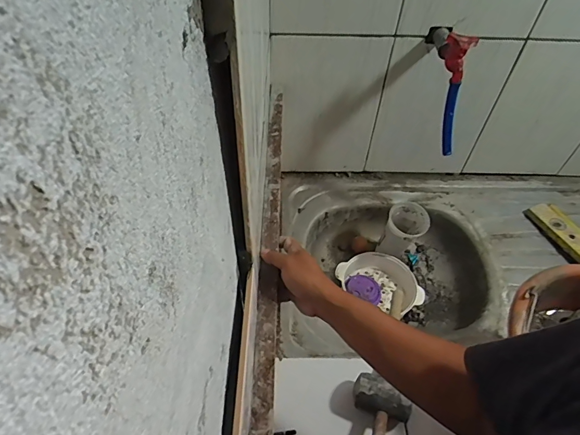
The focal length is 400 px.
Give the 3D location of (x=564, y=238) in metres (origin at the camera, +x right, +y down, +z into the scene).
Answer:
(0.628, 0.048, 0.918)

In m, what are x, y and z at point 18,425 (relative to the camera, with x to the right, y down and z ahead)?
(-0.048, 0.037, 0.071)

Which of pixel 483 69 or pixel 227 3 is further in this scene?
pixel 483 69

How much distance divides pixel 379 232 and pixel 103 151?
0.99 meters

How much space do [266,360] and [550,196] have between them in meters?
0.92

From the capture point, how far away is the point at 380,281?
0.98 metres

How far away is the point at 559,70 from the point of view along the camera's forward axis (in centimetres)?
86.4

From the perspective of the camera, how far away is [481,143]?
43.53 inches

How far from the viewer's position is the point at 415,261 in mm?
1025

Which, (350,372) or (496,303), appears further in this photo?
(496,303)

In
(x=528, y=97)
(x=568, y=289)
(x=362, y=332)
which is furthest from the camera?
(x=528, y=97)

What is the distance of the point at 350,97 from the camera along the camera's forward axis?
2.841ft

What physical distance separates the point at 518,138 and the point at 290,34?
27.84 inches

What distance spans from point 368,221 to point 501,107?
43.2 cm

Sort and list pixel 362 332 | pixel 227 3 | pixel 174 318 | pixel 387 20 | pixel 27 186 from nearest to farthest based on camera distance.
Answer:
pixel 27 186, pixel 174 318, pixel 227 3, pixel 362 332, pixel 387 20

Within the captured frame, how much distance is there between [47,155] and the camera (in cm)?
7.9

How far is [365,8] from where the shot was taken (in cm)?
71.1

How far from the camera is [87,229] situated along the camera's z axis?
0.317 feet

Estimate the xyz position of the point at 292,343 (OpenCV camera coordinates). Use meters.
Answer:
(0.004, 0.240, 0.763)

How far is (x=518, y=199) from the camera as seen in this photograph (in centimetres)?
102.1

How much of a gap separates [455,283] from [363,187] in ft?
1.05

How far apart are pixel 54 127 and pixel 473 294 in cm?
96.4

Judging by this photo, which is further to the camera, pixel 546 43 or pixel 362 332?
pixel 546 43
